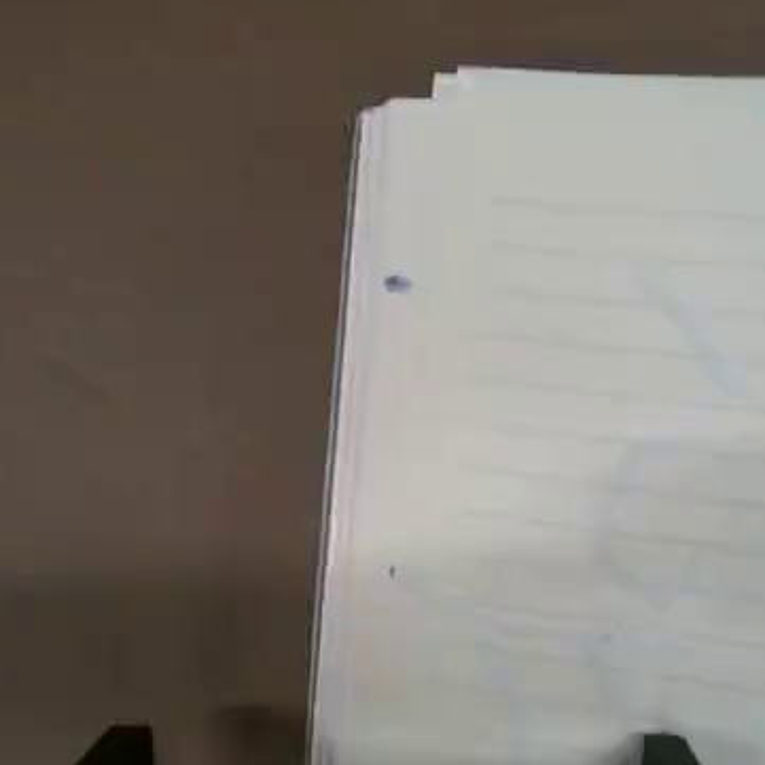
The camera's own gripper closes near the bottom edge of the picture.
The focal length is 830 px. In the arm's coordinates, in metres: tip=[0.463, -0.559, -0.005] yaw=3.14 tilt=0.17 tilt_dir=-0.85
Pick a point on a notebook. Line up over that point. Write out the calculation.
Notebook: pixel (725, 427)
Going straight down, the gripper lands at: (401, 742)
Offset right in the picture ~ 0.059 m
Offset up in the picture ~ 0.058 m
Picture right, in the arm's axes = (cos(yaw), sin(yaw)) = (cos(3.14), sin(3.14)) = (-1.000, 0.002)
Picture up, in the arm's axes = (-sin(yaw), cos(yaw)) = (-0.002, -1.000)
Move = offset right * picture right + offset up * picture up = 0.059 * (-1.000, 0.002) + 0.058 * (-0.002, -1.000) = (-0.059, -0.058) m
Target = tip + move = (0.463, -0.559) + (-0.059, -0.058) = (0.404, -0.617) m
Length of the move = sqrt((-0.059)**2 + (-0.058)**2) = 0.083 m
Lined up before moving (within 0.02 m)? 0.083 >= 0.02, so no
